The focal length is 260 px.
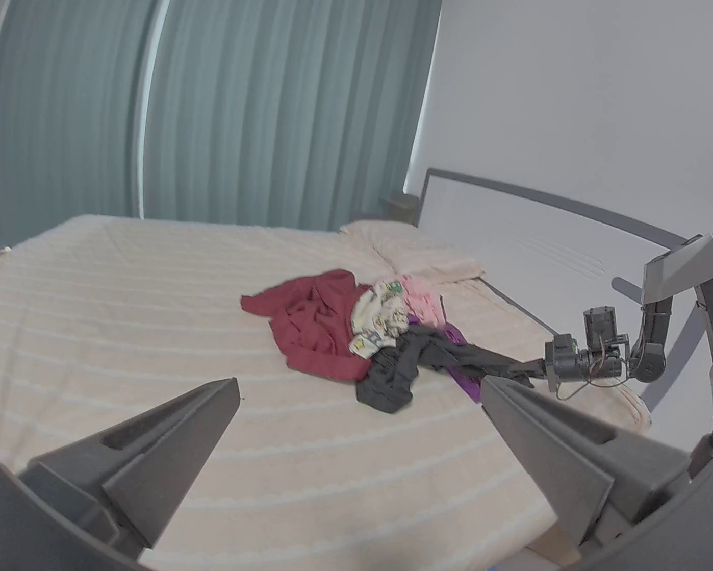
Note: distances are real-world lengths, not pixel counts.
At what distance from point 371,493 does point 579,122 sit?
115.2 cm

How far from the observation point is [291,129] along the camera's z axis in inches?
56.14

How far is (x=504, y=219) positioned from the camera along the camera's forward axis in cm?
97.6

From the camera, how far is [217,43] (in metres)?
1.038

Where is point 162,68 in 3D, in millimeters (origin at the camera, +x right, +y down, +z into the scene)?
(-1154, -1225, 1008)

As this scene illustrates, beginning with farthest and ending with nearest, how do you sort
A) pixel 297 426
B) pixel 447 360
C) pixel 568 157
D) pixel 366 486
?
pixel 568 157, pixel 447 360, pixel 297 426, pixel 366 486

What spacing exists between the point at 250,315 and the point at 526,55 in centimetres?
146.2

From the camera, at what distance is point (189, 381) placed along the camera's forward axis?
1.423 feet

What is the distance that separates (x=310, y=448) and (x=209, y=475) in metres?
0.155

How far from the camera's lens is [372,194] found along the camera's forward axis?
1.849m

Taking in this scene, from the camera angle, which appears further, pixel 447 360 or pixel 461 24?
pixel 461 24

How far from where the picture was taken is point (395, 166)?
69.51 inches

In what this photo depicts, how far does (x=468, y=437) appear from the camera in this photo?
1.426 ft

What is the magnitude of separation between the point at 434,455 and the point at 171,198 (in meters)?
1.825

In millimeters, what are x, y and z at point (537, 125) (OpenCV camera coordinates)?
(713, -605, 786)

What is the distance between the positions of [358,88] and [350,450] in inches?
72.03

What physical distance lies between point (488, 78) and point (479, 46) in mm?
253

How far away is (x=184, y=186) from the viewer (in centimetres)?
139.1

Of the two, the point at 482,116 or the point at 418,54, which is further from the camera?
the point at 418,54

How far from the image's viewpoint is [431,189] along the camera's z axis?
1.460 meters

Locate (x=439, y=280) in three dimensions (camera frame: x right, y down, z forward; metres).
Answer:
(0.335, -0.017, 1.048)

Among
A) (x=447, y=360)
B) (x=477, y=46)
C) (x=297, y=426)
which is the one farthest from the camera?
(x=477, y=46)
